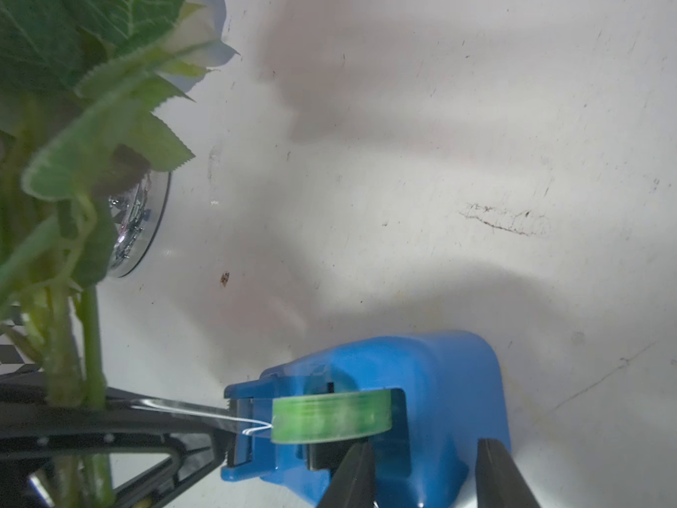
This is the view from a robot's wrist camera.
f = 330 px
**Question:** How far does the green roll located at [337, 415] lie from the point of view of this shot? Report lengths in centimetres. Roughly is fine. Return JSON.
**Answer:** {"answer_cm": 9}

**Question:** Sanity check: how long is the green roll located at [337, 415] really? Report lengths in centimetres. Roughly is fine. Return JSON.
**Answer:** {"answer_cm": 3}

